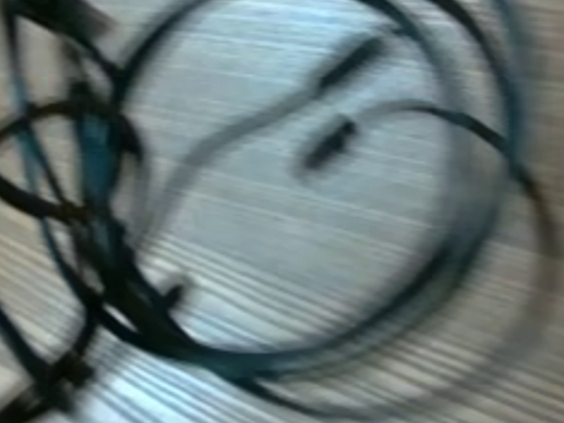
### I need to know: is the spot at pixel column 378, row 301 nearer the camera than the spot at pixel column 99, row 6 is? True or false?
true

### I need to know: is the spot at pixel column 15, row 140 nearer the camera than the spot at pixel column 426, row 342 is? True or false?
false

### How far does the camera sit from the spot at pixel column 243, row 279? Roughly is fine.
About 38 cm.

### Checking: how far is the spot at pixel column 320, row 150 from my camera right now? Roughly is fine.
Depth: 35 cm.

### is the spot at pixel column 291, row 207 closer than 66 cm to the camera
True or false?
true

